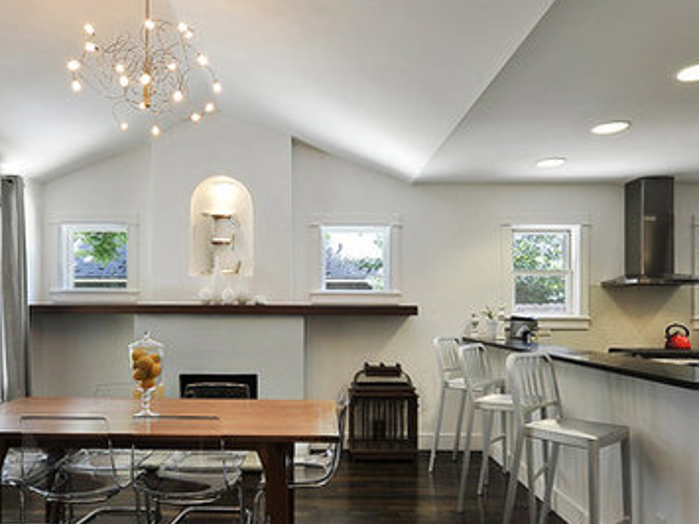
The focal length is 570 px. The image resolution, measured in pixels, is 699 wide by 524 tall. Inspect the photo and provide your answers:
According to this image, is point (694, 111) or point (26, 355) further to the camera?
point (26, 355)

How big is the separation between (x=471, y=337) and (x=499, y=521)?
178 centimetres

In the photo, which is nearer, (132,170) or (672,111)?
(672,111)

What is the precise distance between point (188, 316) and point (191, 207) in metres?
0.96

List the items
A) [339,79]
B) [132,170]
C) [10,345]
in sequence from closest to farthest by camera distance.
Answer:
[339,79], [10,345], [132,170]

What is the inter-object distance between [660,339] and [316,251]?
3.10 m

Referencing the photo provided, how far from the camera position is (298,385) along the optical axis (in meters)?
4.65

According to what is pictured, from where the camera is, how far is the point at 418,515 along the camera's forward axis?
11.1ft

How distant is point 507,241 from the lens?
5.21m

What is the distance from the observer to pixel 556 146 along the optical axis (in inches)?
155

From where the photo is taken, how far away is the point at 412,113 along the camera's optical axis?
3502 mm

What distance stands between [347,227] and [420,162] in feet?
3.32

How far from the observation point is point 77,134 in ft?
14.1

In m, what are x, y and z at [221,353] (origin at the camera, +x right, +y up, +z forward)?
(-1.07, -0.76, 4.60)

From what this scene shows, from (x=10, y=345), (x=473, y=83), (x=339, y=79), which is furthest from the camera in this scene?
(x=10, y=345)

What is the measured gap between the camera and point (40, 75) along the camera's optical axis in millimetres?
3402

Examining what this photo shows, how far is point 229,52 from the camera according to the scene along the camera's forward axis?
11.8 ft

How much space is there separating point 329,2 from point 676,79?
160cm

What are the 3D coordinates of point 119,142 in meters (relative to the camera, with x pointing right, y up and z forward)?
(-1.99, 1.02, 4.78)

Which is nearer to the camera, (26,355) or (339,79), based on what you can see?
(339,79)

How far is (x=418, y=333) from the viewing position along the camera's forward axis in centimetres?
511

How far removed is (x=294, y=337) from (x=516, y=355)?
2184 millimetres

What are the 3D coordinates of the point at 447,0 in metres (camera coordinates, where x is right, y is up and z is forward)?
(0.36, 0.99, 2.29)
